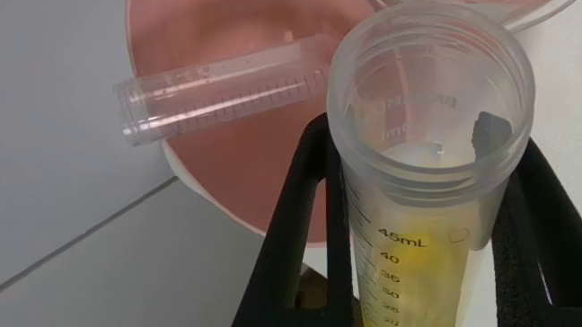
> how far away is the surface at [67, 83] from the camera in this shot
Around 34.9 centimetres.
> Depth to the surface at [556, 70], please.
Around 23.3 centimetres.
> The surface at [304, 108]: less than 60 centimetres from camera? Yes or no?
Yes.
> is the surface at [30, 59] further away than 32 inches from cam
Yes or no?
No.
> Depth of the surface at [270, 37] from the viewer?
Around 30.6 centimetres.
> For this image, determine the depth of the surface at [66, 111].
Around 35.8 centimetres.
